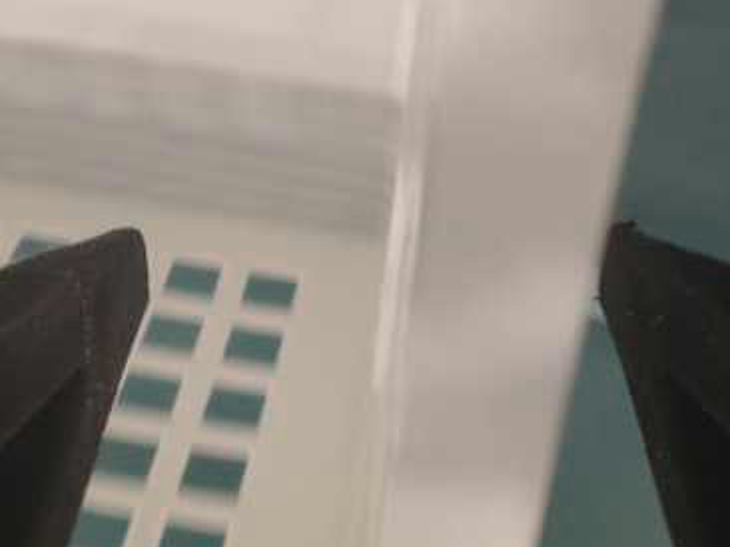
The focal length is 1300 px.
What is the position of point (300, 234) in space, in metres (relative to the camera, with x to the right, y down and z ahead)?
(-0.014, -0.008, 0.271)

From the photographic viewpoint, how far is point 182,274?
0.848ft

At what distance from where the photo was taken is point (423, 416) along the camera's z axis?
0.455 feet

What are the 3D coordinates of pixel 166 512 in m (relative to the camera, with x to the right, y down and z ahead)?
(-0.033, 0.039, 0.215)

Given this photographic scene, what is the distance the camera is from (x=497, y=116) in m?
0.118

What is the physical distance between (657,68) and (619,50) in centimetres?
13.9

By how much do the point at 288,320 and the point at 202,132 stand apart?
4.2cm

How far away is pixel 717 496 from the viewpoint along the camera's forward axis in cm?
13.4

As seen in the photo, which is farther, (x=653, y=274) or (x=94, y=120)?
(x=94, y=120)

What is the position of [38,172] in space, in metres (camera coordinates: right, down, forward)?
(-0.068, -0.021, 0.268)

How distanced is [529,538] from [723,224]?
135mm

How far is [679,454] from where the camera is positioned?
14.0 cm

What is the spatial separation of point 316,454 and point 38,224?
0.079 metres

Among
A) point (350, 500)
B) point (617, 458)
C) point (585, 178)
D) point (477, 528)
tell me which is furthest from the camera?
point (617, 458)

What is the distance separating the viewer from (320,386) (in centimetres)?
24.0

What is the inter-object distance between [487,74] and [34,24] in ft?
0.515

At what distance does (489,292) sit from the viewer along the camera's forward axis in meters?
0.129

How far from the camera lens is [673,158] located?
10.10 inches

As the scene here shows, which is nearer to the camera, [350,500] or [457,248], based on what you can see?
[457,248]

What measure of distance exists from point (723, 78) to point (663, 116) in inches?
0.52

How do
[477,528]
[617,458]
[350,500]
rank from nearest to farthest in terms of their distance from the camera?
[477,528], [350,500], [617,458]

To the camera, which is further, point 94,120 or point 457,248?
point 94,120

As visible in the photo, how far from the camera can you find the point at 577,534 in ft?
1.045
